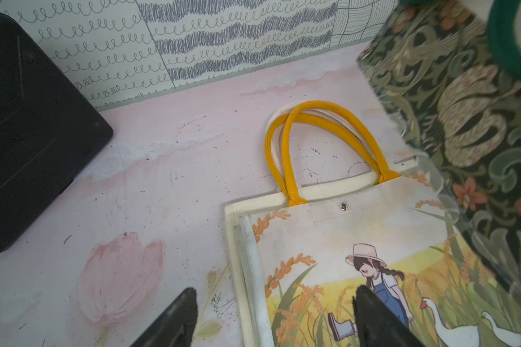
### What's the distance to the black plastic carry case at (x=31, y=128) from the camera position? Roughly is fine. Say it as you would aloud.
twenty-eight centimetres

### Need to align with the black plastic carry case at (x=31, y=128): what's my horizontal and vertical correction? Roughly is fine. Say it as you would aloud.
thirty-two centimetres left / two centimetres up

